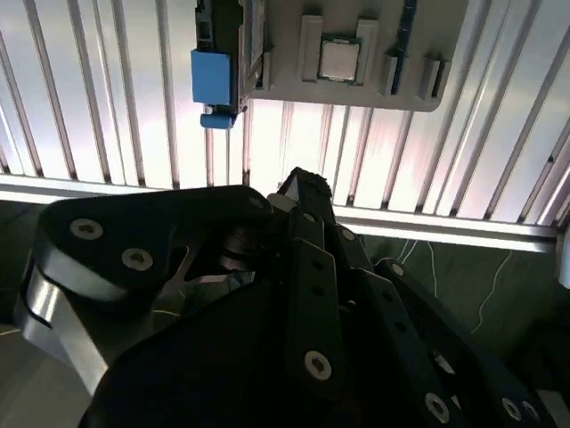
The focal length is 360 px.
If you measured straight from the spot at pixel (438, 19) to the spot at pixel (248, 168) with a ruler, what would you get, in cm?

Roughly 22.9 cm in a straight line.

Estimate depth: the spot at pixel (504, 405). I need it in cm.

7.8 cm from the camera.

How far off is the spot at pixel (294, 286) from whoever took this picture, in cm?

I'd estimate 8.2 cm.

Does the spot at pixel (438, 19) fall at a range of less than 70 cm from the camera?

yes

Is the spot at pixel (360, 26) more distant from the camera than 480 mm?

no

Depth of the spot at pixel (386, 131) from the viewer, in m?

0.361 m or so.

